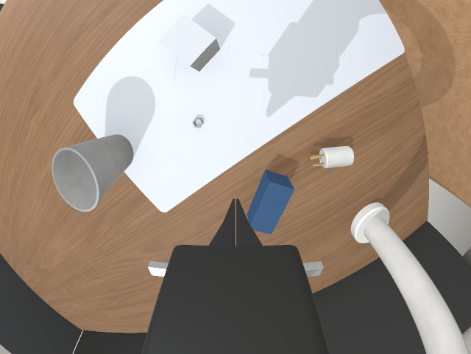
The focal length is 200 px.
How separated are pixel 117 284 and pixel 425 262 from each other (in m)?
0.819

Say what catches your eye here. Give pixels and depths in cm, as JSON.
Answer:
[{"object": "cup", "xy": [101, 164], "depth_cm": 18.5}, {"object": "block", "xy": [269, 202], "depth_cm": 26.1}, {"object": "plug", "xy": [334, 157], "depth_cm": 24.7}, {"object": "nut", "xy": [194, 123], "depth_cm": 25.4}]

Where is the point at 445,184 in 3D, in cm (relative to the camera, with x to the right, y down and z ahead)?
(63.8, 2.1, 35.0)

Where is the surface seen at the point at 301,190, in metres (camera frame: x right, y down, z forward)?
(0.107, 0.022, 0.302)

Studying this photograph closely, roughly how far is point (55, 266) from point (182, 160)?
2.191 feet

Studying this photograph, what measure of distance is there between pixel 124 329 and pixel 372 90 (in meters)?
1.139

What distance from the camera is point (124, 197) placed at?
1.011 ft

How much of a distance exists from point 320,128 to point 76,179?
13.89 inches

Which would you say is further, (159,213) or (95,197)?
(159,213)

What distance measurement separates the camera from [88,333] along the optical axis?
73.5 centimetres

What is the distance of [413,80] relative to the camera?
216mm

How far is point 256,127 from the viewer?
26.2 cm

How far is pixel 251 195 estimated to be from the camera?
1.001 ft

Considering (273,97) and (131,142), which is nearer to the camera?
(273,97)

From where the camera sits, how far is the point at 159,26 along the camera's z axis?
201mm

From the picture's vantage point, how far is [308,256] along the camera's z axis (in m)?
0.364

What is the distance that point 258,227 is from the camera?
0.278 m

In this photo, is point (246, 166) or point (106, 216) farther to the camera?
point (106, 216)
